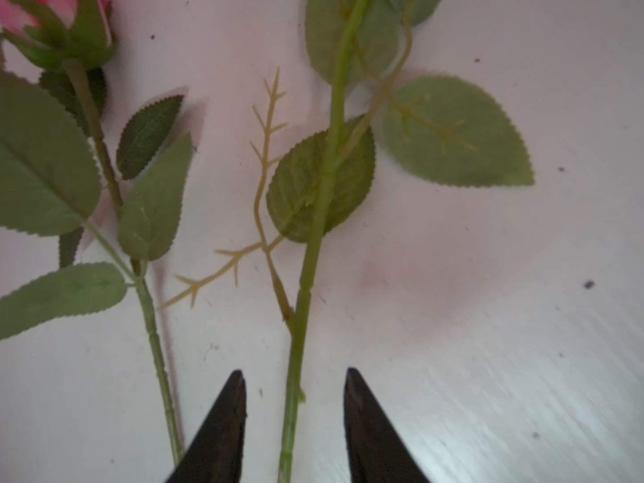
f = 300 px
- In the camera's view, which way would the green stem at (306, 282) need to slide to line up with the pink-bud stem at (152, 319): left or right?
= left
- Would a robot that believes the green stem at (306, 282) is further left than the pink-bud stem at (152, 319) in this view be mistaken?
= yes
